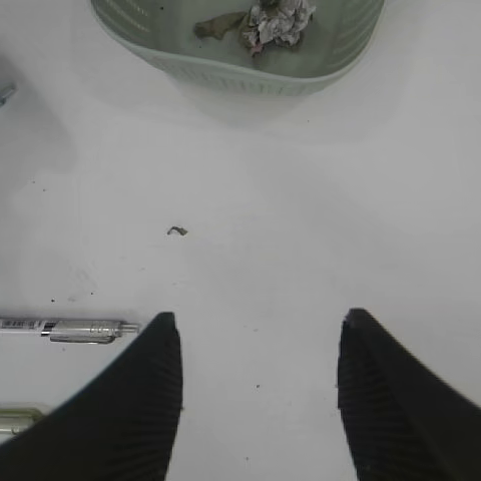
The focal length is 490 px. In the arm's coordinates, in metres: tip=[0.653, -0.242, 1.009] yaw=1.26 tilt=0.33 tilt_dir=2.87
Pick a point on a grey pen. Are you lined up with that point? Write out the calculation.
Grey pen: pixel (86, 331)
Where the gripper would land: (254, 227)
Error right in the picture ≈ -0.113 m
Error up in the picture ≈ -0.068 m
Picture right, in the arm's axes = (cos(yaw), sin(yaw)) = (cos(1.26), sin(1.26)) = (0.306, 0.952)
Picture up, in the arm's axes = (-sin(yaw), cos(yaw)) = (-0.952, 0.306)
Move = error right * picture right + error up * picture up = -0.113 * (0.306, 0.952) + (-0.068) * (-0.952, 0.306) = (0.030, -0.128) m
New position = tip + move = (0.653, -0.242) + (0.030, -0.128) = (0.683, -0.370) m
Distance to move = sqrt(0.030^2 + (-0.128)^2) = 0.131 m
Lined up (within 0.02 m)? 0.131 >= 0.02, so no
